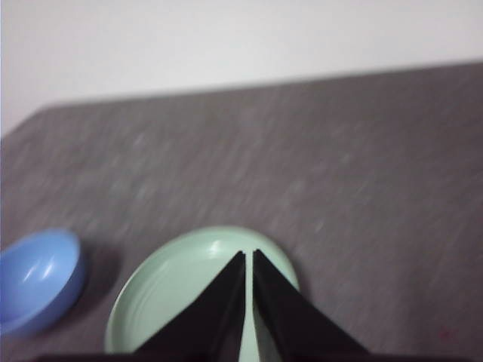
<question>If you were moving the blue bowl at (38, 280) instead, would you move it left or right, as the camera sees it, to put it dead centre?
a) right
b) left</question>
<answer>a)</answer>
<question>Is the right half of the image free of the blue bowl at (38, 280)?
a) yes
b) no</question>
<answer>a)</answer>
